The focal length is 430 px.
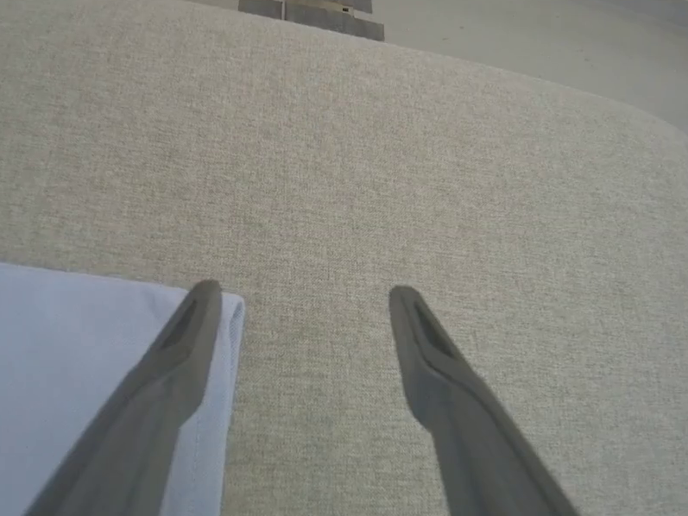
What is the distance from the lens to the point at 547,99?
10.91 inches

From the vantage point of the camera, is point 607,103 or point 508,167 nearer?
point 508,167

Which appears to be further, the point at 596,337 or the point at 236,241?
the point at 596,337

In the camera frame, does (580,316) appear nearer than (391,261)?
No

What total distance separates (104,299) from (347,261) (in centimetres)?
9.7

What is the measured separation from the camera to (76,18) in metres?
0.183

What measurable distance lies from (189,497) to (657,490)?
0.679ft

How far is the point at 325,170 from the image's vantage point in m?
0.196

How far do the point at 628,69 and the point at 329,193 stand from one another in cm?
90.2

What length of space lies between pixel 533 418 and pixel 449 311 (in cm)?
5.7

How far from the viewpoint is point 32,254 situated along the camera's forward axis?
0.141 m

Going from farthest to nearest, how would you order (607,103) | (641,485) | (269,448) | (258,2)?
(258,2)
(607,103)
(641,485)
(269,448)

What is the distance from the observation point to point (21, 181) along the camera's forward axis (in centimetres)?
14.8

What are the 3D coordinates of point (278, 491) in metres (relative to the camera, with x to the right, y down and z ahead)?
(-0.023, 0.082, 0.147)

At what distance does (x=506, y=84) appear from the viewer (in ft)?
0.887

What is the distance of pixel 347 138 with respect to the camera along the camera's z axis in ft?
0.678

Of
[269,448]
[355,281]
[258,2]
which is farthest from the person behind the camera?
[258,2]

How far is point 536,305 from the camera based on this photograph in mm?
211

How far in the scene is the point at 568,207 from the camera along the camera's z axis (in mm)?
241

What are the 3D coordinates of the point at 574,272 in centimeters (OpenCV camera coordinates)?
(11.4, 0.7, 22.7)

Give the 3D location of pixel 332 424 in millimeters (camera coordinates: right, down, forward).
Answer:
(-4, 62, 160)

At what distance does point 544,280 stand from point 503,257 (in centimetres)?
2.4

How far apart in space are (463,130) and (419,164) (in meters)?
0.040
